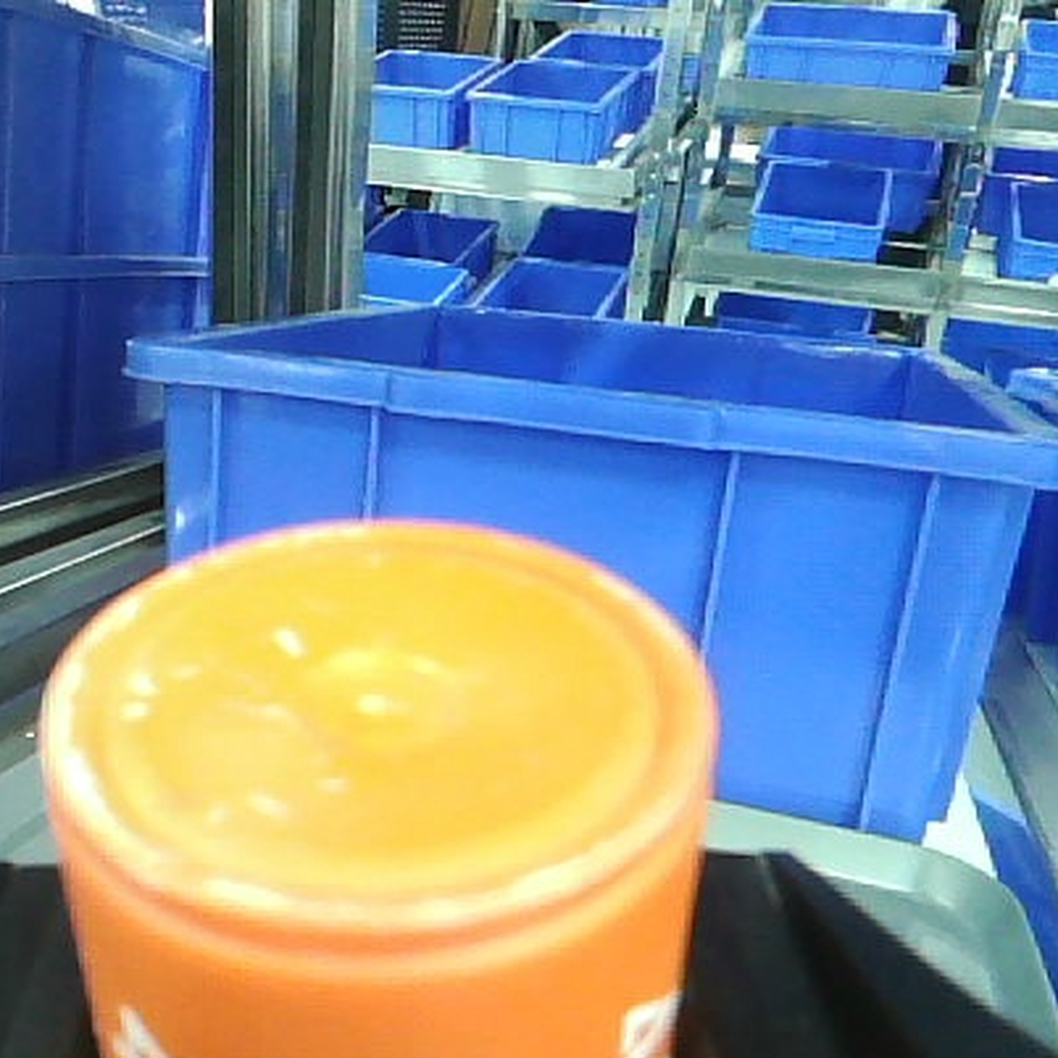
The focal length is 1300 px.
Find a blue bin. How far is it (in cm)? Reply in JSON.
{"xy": [593, 514], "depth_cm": 50.2}
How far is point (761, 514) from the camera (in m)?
0.48
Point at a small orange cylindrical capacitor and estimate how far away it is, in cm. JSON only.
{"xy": [377, 793], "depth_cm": 8.0}
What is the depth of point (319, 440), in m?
0.52
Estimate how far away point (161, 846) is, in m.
0.08
